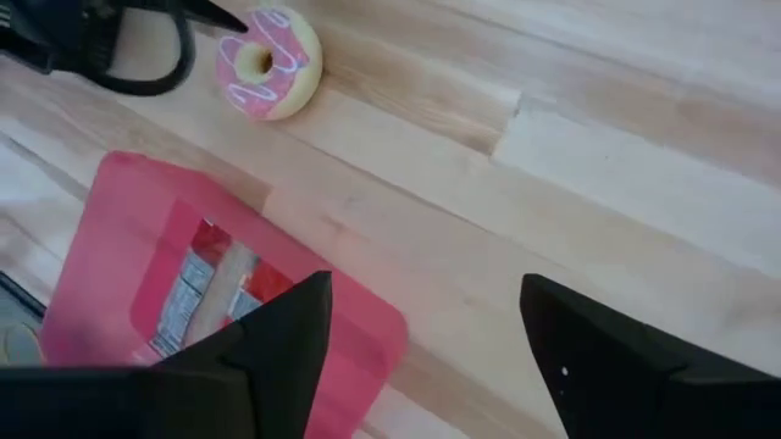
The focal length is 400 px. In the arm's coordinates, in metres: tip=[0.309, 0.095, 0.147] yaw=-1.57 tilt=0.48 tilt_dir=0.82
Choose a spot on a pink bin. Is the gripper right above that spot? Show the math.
Pink bin: at (155, 200)
Going straight down, the gripper lands at: (495, 241)
Error right in the picture ≈ -0.276 m
Error up in the picture ≈ 0.026 m
Picture right, in the arm's axes = (cos(yaw), sin(yaw)) = (cos(-1.57), sin(-1.57)) = (0.001, -1.000)
Picture up, in the arm's axes = (-sin(yaw), cos(yaw)) = (1.000, 0.001)
Move = error right · picture right + error up · picture up = -0.276 · (0.001, -1.000) + 0.026 · (1.000, 0.001) = (0.026, 0.276) m
Goal = tip + move = (0.309, 0.095) + (0.026, 0.276) = (0.335, 0.371) m
Length of the move = √(0.026² + 0.276²) = 0.277 m
Lined up (within 0.02 m)? 0.277 ≥ 0.02, so no
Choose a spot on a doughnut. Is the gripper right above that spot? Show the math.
Doughnut: at (270, 59)
Going straight down, the gripper lands at: (495, 241)
Error right in the picture ≈ -0.160 m
Error up in the picture ≈ 0.130 m
Picture right, in the arm's axes = (cos(yaw), sin(yaw)) = (cos(-1.57), sin(-1.57)) = (0.001, -1.000)
Picture up, in the arm's axes = (-sin(yaw), cos(yaw)) = (1.000, 0.001)
Move = error right · picture right + error up · picture up = -0.160 · (0.001, -1.000) + 0.130 · (1.000, 0.001) = (0.130, 0.160) m
Goal = tip + move = (0.309, 0.095) + (0.130, 0.160) = (0.439, 0.255) m
Length of the move = √(0.130² + 0.160²) = 0.206 m
Lined up (within 0.02 m)? 0.206 ≥ 0.02, so no
